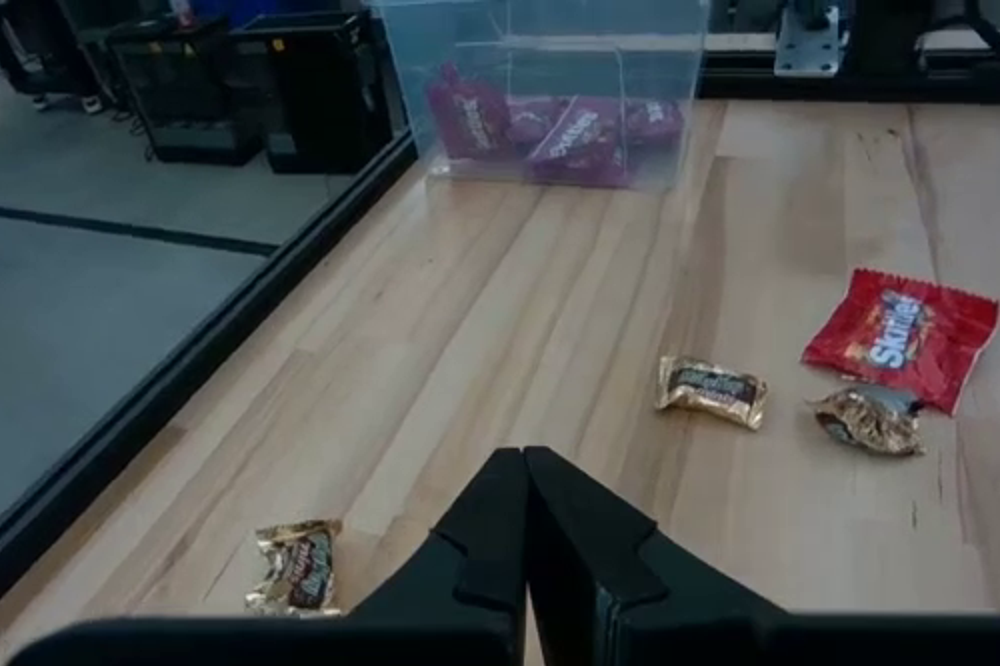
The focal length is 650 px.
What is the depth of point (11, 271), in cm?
237.2
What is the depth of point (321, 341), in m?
0.406
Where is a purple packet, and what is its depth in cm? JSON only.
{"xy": [467, 103], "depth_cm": 49.5}
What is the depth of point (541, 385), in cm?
35.2
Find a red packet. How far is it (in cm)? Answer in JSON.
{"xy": [907, 331], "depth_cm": 32.9}
